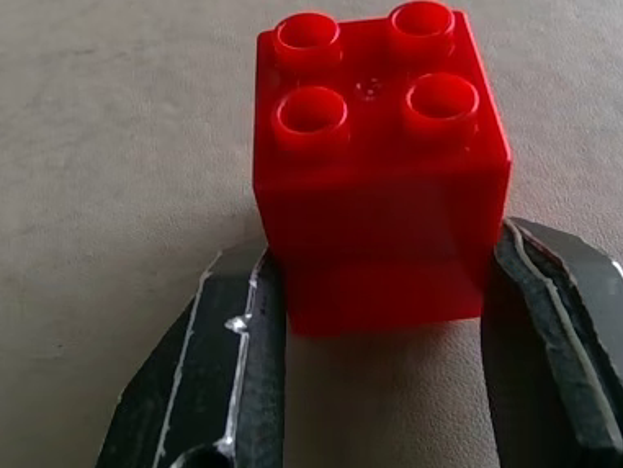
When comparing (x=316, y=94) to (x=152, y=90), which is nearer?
(x=316, y=94)

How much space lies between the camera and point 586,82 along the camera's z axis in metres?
0.129

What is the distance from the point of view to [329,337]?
10.3 centimetres

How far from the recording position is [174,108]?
13.8cm

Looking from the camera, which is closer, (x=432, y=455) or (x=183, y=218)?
(x=432, y=455)

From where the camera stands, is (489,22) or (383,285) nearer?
(383,285)

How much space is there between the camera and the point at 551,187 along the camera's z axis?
0.115 m

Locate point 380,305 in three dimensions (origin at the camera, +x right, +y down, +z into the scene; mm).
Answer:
(10, 10, 93)

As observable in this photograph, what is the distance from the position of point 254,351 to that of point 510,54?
9.4 cm

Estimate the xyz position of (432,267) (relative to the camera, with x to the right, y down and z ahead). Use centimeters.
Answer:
(1.7, 0.5, 8.9)

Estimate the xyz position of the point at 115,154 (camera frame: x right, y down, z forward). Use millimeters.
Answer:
(-40, -16, 132)

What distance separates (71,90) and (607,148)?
4.48 inches

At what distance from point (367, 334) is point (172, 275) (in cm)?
3.7

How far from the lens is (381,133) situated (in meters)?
0.081

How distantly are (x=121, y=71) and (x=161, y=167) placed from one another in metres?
0.032

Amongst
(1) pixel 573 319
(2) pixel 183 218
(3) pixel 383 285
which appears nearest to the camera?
(1) pixel 573 319

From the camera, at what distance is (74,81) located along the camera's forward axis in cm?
14.6

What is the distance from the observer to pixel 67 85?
145mm

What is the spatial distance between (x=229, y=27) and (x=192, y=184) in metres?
0.047

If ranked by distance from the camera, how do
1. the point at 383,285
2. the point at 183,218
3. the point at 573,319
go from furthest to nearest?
1. the point at 183,218
2. the point at 383,285
3. the point at 573,319

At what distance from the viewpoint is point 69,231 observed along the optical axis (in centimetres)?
12.3

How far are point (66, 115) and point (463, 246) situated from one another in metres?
0.095

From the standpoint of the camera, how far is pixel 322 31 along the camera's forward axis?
93mm
